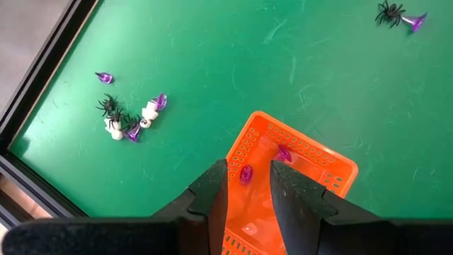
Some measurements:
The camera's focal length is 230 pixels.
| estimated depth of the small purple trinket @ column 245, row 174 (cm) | 27.8 |
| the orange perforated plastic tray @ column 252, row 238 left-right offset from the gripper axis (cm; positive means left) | -1.8 |
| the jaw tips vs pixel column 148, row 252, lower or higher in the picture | higher |
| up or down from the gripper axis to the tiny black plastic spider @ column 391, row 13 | up |
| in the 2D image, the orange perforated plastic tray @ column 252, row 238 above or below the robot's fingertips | below |
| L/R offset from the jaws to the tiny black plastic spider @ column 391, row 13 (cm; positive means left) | -18.5 |
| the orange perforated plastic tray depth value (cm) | 27.1 |
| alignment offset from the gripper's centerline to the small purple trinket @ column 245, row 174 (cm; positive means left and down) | (-1.0, 9.0) |
